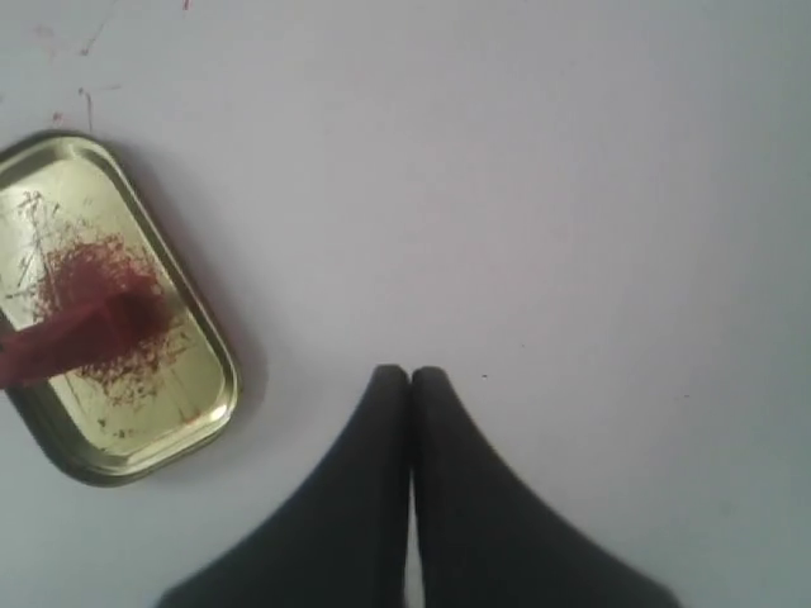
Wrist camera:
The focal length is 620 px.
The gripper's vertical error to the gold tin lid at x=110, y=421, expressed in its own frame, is 71 millimetres down.
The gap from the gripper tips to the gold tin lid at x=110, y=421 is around 179 millimetres.
